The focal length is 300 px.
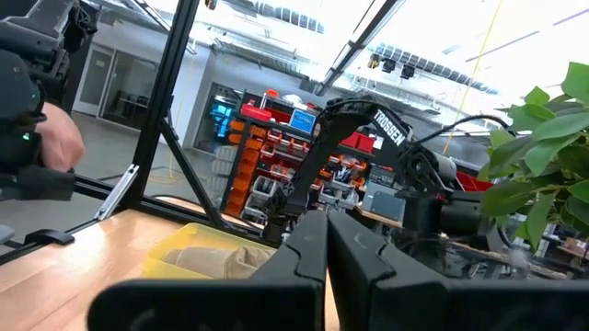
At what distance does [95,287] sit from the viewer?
0.41 m

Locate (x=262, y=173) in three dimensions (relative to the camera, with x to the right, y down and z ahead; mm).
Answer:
(-283, 55, 2514)

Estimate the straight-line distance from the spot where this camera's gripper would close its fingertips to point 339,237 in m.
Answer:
0.03

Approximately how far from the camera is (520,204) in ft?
0.84

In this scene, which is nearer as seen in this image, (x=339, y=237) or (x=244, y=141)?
(x=339, y=237)

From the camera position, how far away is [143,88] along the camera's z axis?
4546mm

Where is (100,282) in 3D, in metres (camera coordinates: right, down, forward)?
(-0.278, 0.165, 0.416)

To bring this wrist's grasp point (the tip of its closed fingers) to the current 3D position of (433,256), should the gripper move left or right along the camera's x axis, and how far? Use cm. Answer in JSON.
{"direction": "right", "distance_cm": 17.9}

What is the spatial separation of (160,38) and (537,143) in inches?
207.36

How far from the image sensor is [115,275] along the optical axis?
44.2 centimetres

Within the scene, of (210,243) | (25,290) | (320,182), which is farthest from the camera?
(320,182)

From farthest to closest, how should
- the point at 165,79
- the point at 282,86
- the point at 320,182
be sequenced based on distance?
the point at 282,86, the point at 320,182, the point at 165,79

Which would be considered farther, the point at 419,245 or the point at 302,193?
the point at 302,193

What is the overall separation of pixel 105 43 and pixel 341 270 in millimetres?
5576

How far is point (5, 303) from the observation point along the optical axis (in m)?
0.33

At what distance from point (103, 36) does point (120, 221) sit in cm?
503.5

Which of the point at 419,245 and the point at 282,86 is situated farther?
the point at 282,86

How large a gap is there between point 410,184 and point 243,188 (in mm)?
2136

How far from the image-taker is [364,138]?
2294 mm

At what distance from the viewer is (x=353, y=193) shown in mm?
2260

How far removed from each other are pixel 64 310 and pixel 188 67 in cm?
494.3

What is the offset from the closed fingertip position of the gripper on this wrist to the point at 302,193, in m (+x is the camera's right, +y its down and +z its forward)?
(0.005, 0.047, 0.624)

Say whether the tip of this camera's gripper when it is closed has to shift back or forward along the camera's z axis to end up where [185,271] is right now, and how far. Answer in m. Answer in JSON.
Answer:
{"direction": "forward", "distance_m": 0.292}

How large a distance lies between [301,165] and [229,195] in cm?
186.7

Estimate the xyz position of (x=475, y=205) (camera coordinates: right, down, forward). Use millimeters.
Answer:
(236, 51, 387)

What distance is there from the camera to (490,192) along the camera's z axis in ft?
0.89

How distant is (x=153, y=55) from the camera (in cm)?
454.6
